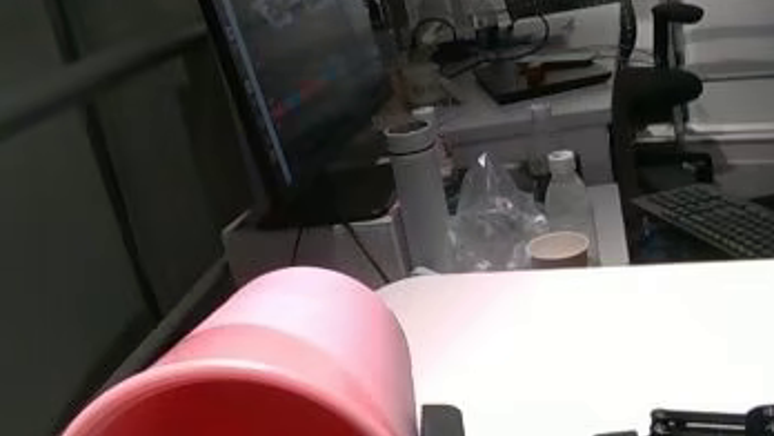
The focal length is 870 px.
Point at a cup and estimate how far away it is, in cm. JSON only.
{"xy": [557, 248], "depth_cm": 101.7}
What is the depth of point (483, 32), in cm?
208.9
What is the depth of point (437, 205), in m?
1.149
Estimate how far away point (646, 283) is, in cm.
69.7
